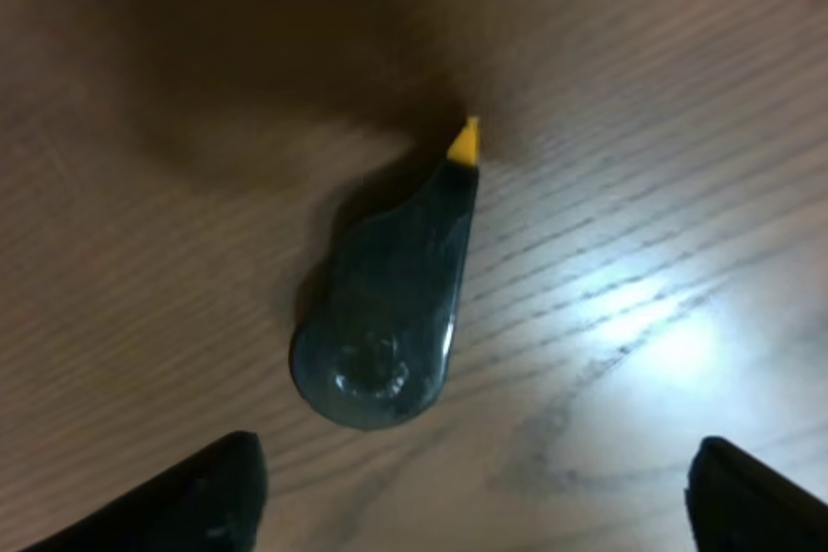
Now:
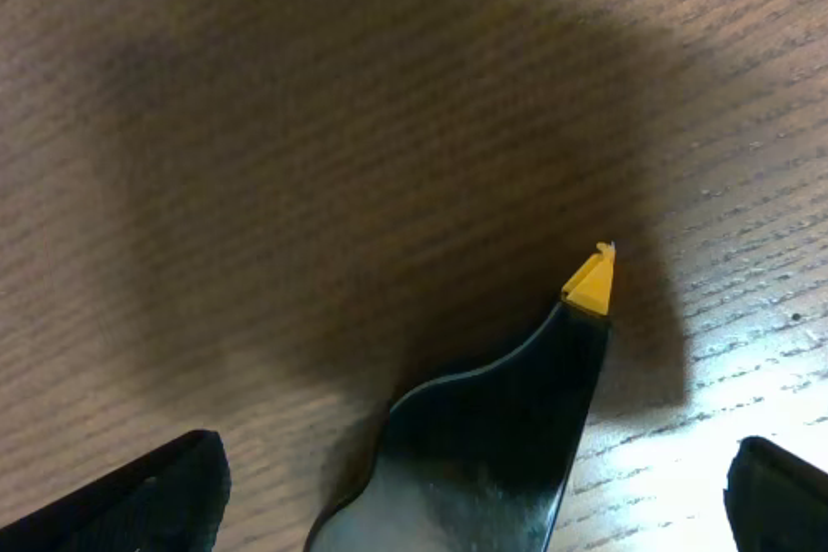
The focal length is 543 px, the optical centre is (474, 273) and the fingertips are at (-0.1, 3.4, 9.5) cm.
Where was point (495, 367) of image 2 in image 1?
[404, 207]
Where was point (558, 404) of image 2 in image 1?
[449, 226]
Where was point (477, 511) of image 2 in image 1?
[403, 308]
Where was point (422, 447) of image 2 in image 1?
[360, 264]
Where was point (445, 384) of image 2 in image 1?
[373, 223]
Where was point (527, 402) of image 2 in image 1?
[427, 229]
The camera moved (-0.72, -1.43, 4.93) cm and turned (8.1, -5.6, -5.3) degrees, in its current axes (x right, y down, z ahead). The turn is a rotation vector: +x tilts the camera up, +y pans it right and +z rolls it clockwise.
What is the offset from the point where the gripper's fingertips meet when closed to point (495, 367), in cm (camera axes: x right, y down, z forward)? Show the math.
In image 1: (404, 207)
Lens distortion: small
Without the rotation = (404, 207) rotated by (-8.1, 5.6, 5.3) degrees = (461, 281)
Shift in y = 281 - 367 = -86 px
Pixels from centre = 281 - 273 = 8 px
Depth = (focal length × move down - pixels from centre × move ahead) / shift = (543 × (-1.43) - 8 × 4.93) / (-86) = (-776.49 - 39.44) / (-86) = -815.93 / (-86) = 9.5 cm
Right of the camera = (x - centre x) × depth / focal length = (495 - 474) × 9.5 / 543 = 0.4 cm
Down from the camera = (y - centre y) × depth / focal length = (367 - 273) × 9.5 / 543 = 1.6 cm
From the fingertips = (right, down, depth) - fingertips = (0.4, 1.6, 9.5) - (-0.1, 3.4, 9.5) = (0.5, -1.8, 0.0) cm
Would the fingertips close on that exact spot? maybe
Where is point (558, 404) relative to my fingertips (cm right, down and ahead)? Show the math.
In image 1: (449, 226)
Lens distortion: small
Without the rotation = (449, 226) rotated by (-8.1, 5.6, 5.3) degrees = (503, 303)
Shift in y = 303 - 404 = -101 px
Pixels from centre = 303 - 273 = 30 px
Depth = (focal length × move down - pixels from centre × move ahead) / shift = (543 × (-1.43) - 30 × 4.93) / (-101) = (-776.49 - 147.9) / (-101) = -924.39 / (-101) = 9.2 cm
Right of the camera = (x - centre x) × depth / focal length = (558 - 474) × 9.2 / 543 = 1.4 cm
Down from the camera = (y - centre y) × depth / focal length = (404 - 273) × 9.2 / 543 = 2.2 cm
From the fingertips = (right, down, depth) - fingertips = (1.4, 2.2, 9.2) - (-0.1, 3.4, 9.5) = (1.5, -1.2, -0.3) cm
Would the fingertips close on that exact spot? maybe
